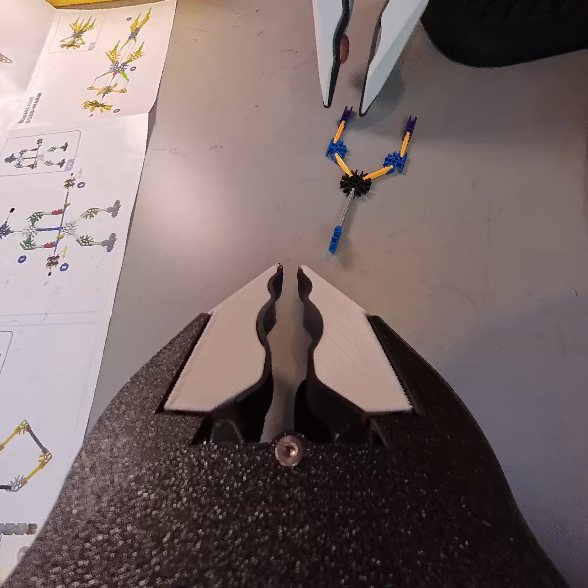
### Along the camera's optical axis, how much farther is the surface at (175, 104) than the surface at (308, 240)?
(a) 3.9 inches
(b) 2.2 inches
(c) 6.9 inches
b

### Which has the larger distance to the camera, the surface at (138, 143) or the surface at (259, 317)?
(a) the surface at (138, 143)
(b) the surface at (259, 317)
a

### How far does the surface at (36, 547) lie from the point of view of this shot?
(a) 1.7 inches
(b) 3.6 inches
a

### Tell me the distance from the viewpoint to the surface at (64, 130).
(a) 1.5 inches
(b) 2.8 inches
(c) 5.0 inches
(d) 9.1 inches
d

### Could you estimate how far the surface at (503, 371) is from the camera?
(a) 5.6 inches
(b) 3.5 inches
a

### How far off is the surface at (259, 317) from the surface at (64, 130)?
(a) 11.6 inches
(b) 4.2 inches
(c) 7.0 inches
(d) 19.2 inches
a

